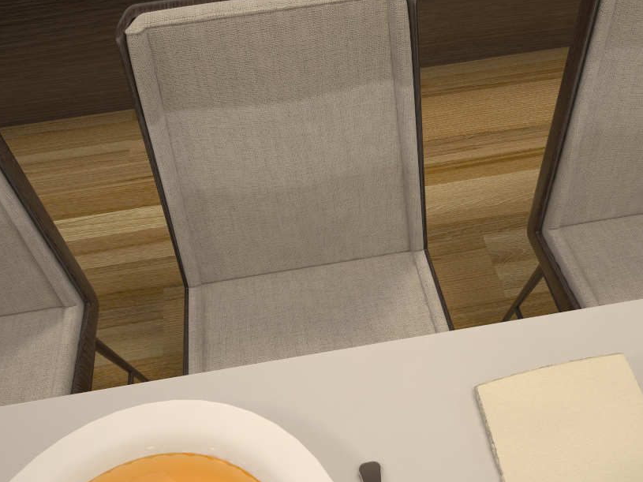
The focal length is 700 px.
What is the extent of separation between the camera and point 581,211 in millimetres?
1135

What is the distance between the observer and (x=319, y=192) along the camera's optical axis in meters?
1.02

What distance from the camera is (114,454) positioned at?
61 centimetres

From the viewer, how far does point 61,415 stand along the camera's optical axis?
2.19 ft

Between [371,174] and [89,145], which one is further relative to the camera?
[89,145]

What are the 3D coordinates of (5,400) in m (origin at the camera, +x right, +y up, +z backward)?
(-0.45, -0.23, -1.02)

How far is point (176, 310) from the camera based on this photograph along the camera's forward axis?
168 centimetres

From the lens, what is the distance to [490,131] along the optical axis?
6.53 ft

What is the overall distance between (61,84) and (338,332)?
1.44 meters

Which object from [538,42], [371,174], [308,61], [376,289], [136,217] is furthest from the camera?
[538,42]

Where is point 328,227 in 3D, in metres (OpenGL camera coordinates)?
(0.01, 0.02, -1.08)

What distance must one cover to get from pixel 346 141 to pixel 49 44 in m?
1.35

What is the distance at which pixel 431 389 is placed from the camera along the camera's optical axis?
2.14ft

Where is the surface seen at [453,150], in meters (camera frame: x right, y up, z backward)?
(0.37, 0.26, -1.95)

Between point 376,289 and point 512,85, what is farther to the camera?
point 512,85

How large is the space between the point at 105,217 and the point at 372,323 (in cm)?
108

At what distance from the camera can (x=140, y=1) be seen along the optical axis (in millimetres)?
1919

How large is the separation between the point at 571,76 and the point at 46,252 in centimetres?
80

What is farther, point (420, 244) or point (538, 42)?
point (538, 42)

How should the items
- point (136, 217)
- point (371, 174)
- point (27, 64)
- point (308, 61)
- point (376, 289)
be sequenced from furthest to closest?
1. point (27, 64)
2. point (136, 217)
3. point (376, 289)
4. point (371, 174)
5. point (308, 61)

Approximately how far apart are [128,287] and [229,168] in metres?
0.86

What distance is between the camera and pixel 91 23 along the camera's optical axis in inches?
76.8

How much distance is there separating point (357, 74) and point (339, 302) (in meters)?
0.36
